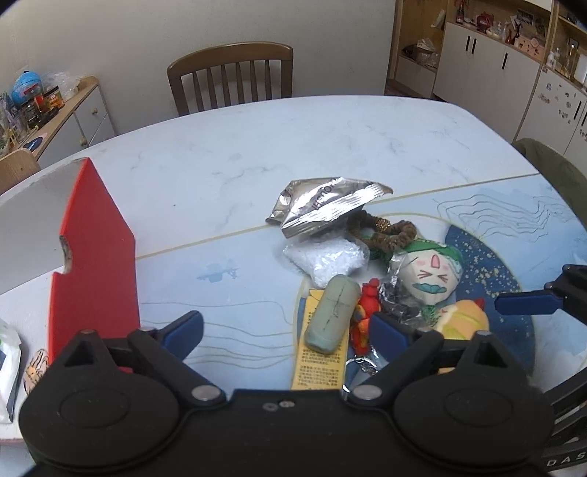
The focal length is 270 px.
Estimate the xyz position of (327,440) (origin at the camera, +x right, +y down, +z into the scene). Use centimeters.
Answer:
(0.8, 3.8, 4.4)

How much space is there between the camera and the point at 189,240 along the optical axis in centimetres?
25.8

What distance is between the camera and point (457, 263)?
196mm

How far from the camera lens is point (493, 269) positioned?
0.231 meters

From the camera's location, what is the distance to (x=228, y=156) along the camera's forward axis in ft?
1.118

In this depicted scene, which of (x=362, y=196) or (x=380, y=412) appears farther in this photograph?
(x=362, y=196)

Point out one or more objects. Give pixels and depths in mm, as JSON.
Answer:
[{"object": "green roll", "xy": [332, 317], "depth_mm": 159}, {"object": "yellow box", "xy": [319, 371], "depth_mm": 155}]

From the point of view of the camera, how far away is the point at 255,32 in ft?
2.613

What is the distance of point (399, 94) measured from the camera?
91.59 inches

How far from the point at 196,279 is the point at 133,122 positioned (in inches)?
41.39

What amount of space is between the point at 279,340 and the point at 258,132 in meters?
0.302

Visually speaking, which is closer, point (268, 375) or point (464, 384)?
point (464, 384)

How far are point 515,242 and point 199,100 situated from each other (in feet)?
3.390

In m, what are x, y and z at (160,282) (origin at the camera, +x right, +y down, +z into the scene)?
(-0.116, 0.029, 0.229)

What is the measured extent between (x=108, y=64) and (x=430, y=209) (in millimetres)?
1141

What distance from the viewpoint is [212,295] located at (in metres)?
0.222

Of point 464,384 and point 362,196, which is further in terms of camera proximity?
point 362,196

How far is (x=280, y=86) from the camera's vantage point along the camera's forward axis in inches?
36.09
